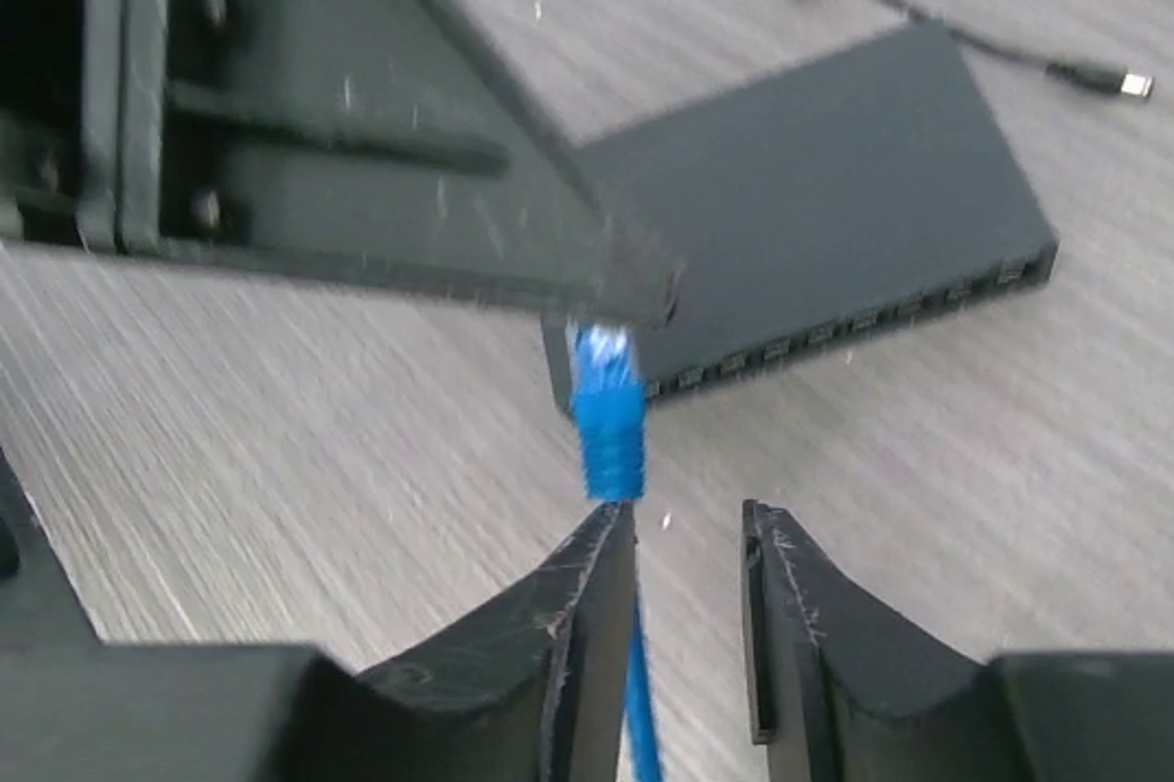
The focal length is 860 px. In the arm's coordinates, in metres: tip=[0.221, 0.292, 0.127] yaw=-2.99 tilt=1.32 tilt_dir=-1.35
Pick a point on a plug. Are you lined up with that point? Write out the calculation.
Plug: pixel (599, 366)
Spot straight below the gripper: (780, 651)
Error right in the picture ≈ -0.015 m
Error up in the picture ≈ 0.030 m
Picture right, in the arm's axes = (cos(yaw), sin(yaw)) = (cos(-2.99), sin(-2.99)) = (-0.989, -0.151)
Picture up, in the arm's axes = (-sin(yaw), cos(yaw)) = (0.151, -0.989)
Move = error right · picture right + error up · picture up = -0.015 · (-0.989, -0.151) + 0.030 · (0.151, -0.989) = (0.019, -0.027) m
Target = tip + move = (0.221, 0.292) + (0.019, -0.027) = (0.240, 0.265) m
Length of the move = √(0.019² + (-0.027)²) = 0.033 m
Lined up (within 0.02 m)? 0.033 ≥ 0.02, so no
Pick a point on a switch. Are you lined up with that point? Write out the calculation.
Switch: pixel (822, 200)
Spot straight below the gripper: (780, 651)
Error right in the picture ≈ 0.022 m
Error up in the picture ≈ 0.134 m
Picture right, in the arm's axes = (cos(yaw), sin(yaw)) = (cos(-2.99), sin(-2.99)) = (-0.989, -0.151)
Picture up, in the arm's axes = (-sin(yaw), cos(yaw)) = (0.151, -0.989)
Move = error right · picture right + error up · picture up = 0.022 · (-0.989, -0.151) + 0.134 · (0.151, -0.989) = (-0.002, -0.136) m
Target = tip + move = (0.221, 0.292) + (-0.002, -0.136) = (0.219, 0.156) m
Length of the move = √((-0.002)² + (-0.136)²) = 0.136 m
Lined up (within 0.02 m)? 0.136 ≥ 0.02, so no
